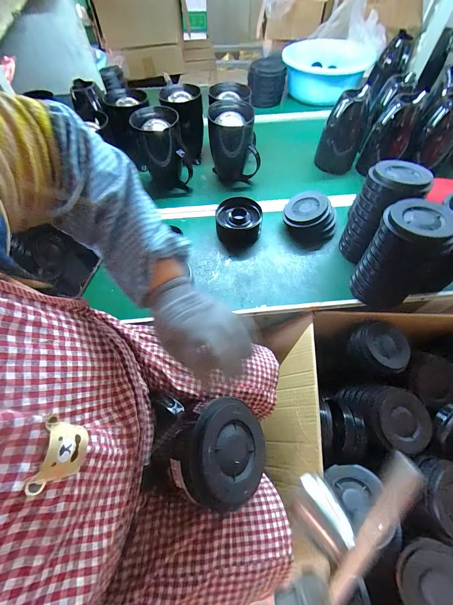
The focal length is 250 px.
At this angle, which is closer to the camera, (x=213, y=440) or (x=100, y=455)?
(x=100, y=455)

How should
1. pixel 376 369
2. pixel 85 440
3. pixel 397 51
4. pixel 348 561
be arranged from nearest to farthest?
pixel 85 440
pixel 348 561
pixel 376 369
pixel 397 51

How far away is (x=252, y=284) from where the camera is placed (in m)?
0.620

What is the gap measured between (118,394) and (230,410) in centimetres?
14.6

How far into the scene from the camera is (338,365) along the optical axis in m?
0.632

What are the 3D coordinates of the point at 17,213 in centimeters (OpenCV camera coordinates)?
(-19.5, -8.3, 23.4)

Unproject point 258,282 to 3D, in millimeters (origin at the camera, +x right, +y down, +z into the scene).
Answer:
(80, -50, 623)

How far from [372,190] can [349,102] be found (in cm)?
35.5

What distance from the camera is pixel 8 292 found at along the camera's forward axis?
20.1 cm

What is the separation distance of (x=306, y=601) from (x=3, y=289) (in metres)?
0.365

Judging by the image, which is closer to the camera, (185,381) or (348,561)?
(348,561)

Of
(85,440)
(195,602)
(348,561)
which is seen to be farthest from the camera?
(195,602)

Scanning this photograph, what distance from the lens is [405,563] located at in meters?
0.413

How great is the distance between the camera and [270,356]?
48.0 centimetres

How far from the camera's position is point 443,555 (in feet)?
1.285

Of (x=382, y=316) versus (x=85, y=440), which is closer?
(x=85, y=440)

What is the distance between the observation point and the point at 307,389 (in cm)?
52.8

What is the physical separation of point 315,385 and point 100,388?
41.7cm

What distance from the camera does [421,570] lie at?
0.400 m

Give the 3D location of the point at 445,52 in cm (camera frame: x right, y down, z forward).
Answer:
(88.2, -100.5, 100.9)

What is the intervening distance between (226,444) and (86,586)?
17.3cm

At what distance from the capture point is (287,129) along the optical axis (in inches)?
39.68
